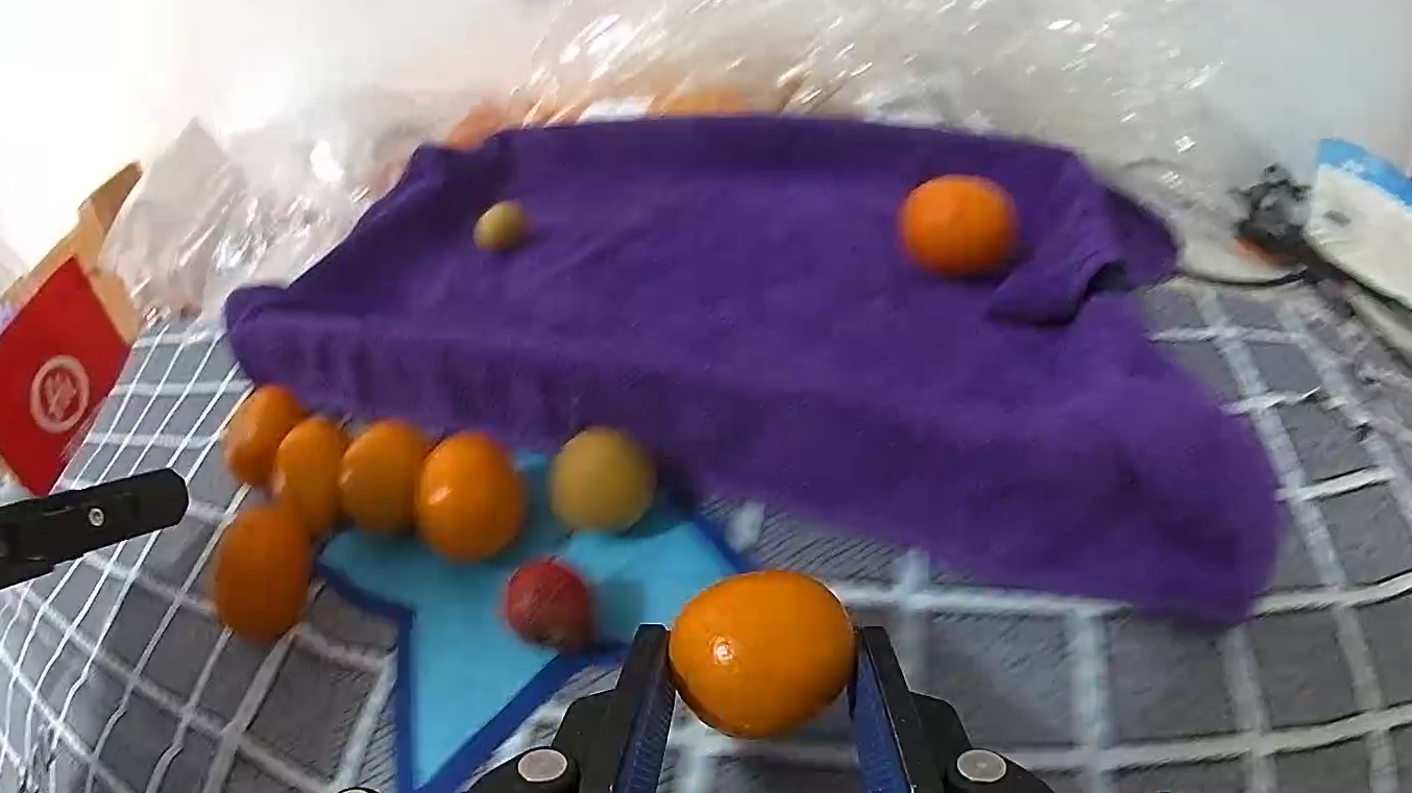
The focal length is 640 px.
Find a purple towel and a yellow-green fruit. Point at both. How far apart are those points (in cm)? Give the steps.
Purple towel: at (716, 291), depth ~ 23.1 cm
Yellow-green fruit: at (601, 484), depth ~ 15.6 cm
Difference across the image ~ 7.5 cm
Depth difference = 23.1 - 15.6 = 7.5 cm
Straight-line distance = sqrt(difference across the image**2 + depth difference**2) = sqrt(7.5**2 + 7.5**2) = 10.6 cm
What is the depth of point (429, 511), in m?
0.153
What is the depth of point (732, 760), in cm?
12.5
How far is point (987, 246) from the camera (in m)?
0.206
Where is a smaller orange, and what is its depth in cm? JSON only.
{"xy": [954, 221], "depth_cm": 20.5}
